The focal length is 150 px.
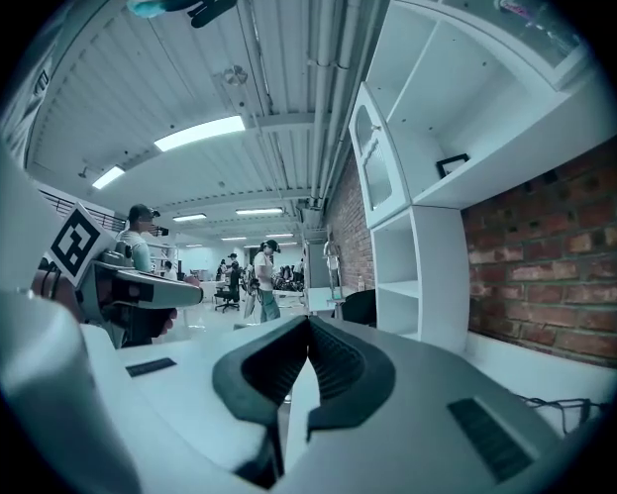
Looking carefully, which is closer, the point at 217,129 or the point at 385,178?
the point at 385,178

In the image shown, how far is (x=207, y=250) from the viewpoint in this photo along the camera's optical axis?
162.89 inches

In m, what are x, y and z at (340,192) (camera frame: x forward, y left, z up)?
(2.302, -0.511, 0.882)

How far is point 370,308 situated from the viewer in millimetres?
635

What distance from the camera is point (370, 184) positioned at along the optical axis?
592 mm

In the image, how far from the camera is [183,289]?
0.139 metres

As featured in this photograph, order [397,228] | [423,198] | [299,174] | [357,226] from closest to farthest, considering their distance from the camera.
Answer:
[423,198]
[397,228]
[357,226]
[299,174]

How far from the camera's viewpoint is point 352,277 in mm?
1928

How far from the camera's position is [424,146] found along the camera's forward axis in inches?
15.10

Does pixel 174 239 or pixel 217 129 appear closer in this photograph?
pixel 217 129

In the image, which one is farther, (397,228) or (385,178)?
(397,228)

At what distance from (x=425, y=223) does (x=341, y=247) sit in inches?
84.35

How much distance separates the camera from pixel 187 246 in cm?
406.2

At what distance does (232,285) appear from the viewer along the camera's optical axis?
11.785ft

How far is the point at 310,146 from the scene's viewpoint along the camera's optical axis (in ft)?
6.639

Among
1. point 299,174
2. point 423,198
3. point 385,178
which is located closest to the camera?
point 423,198

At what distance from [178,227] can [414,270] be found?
562.3 cm

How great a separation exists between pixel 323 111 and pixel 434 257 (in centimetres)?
154.1

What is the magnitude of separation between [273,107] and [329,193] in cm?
210.9

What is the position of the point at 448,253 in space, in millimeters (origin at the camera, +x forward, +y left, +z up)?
(343, -409, -22)

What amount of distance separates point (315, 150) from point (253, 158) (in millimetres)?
1189

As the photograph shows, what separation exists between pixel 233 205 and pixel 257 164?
5.065ft

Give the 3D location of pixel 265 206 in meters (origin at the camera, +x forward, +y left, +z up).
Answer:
(3.560, 1.057, 1.006)
